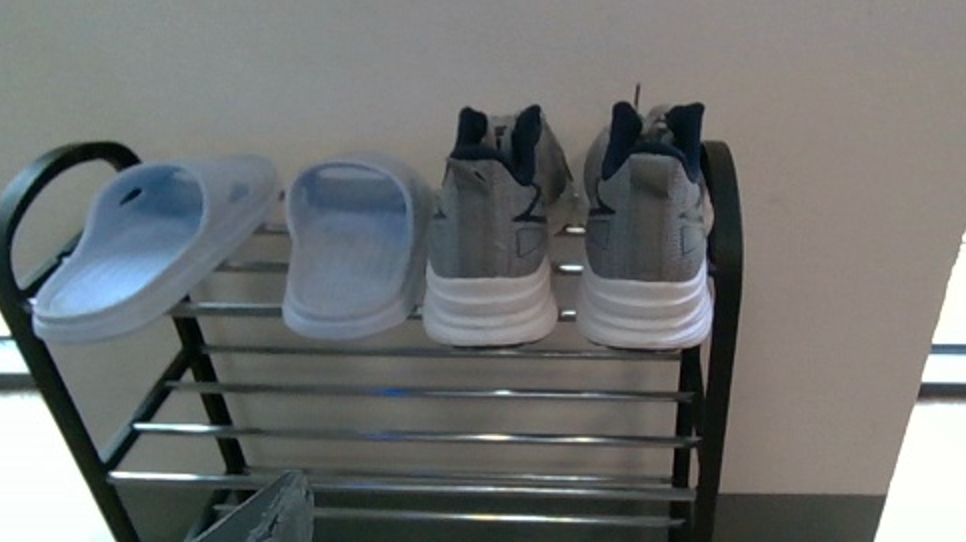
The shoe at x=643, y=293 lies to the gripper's right.
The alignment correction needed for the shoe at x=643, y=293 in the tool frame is 25 mm to the right and 130 mm down.
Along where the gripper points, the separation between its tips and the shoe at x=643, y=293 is 303 mm.
